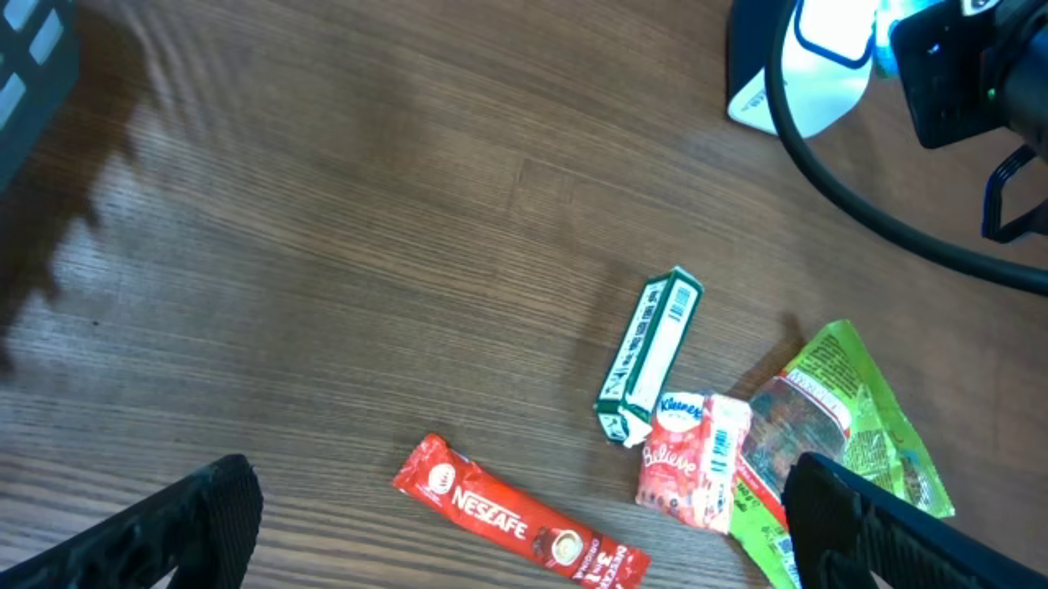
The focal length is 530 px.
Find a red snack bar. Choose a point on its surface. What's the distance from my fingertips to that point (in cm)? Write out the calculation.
Where the fingertips would meet: pixel (519, 483), depth: about 9.5 cm
Red snack bar: pixel (442, 480), depth: about 27.4 cm
Forward = object depth - fingertip depth = 27.4 - 9.5 = 17.9 cm
Right of the fingertips: about -4.2 cm
Down from the fingertips: about 6.2 cm
Total distance = sqrt(forward^2 + right^2 + down^2) = sqrt(17.9^2 + (-4.2)^2 + 6.2^2) = 19.4 cm
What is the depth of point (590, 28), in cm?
37.3
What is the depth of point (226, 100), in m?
0.278
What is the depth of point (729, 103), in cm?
39.4
